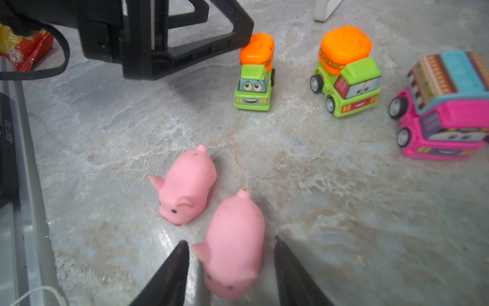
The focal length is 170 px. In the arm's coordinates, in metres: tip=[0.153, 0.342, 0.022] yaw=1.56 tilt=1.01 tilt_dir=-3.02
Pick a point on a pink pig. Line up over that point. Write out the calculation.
Pink pig: at (184, 188)
Where the gripper would land: (229, 250)
Offset right in the picture ~ -0.023 m
Offset up in the picture ~ 0.030 m
Picture right, in the arm's axes = (cos(yaw), sin(yaw)) = (cos(1.56), sin(1.56)) = (0.011, 1.000)
Picture up, in the arm's axes = (-sin(yaw), cos(yaw)) = (-1.000, 0.011)
Move = offset right * picture right + offset up * picture up = -0.023 * (0.011, 1.000) + 0.030 * (-1.000, 0.011) = (-0.030, -0.023) m
Goal = tip + move = (0.153, 0.342) + (-0.030, -0.023) = (0.123, 0.319) m
Distance to move = sqrt((-0.030)**2 + (-0.023)**2) = 0.038 m
Lined up to begin with (within 0.02 m)? 0.038 >= 0.02, so no
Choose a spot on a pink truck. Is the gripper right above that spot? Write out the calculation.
Pink truck: at (428, 100)
Where the gripper would land: (229, 250)
Offset right in the picture ~ 0.113 m
Offset up in the picture ~ 0.062 m
Picture right, in the arm's axes = (cos(yaw), sin(yaw)) = (cos(1.56), sin(1.56)) = (0.011, 1.000)
Picture up, in the arm's axes = (-sin(yaw), cos(yaw)) = (-1.000, 0.011)
Move = offset right * picture right + offset up * picture up = 0.113 * (0.011, 1.000) + 0.062 * (-1.000, 0.011) = (-0.061, 0.114) m
Goal = tip + move = (0.153, 0.342) + (-0.061, 0.114) = (0.092, 0.456) m
Distance to move = sqrt((-0.061)**2 + 0.114**2) = 0.129 m
Lined up (within 0.02 m)? 0.129 >= 0.02, so no
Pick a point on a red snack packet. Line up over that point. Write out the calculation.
Red snack packet: at (36, 42)
Where the gripper would land: (229, 250)
Offset right in the picture ~ -0.312 m
Offset up in the picture ~ 0.282 m
Picture right, in the arm's axes = (cos(yaw), sin(yaw)) = (cos(1.56), sin(1.56)) = (0.011, 1.000)
Picture up, in the arm's axes = (-sin(yaw), cos(yaw)) = (-1.000, 0.011)
Move = offset right * picture right + offset up * picture up = -0.312 * (0.011, 1.000) + 0.282 * (-1.000, 0.011) = (-0.285, -0.309) m
Goal = tip + move = (0.153, 0.342) + (-0.285, -0.309) = (-0.132, 0.033) m
Distance to move = sqrt((-0.285)**2 + (-0.309)**2) = 0.420 m
Lined up to begin with (within 0.02 m)? 0.420 >= 0.02, so no
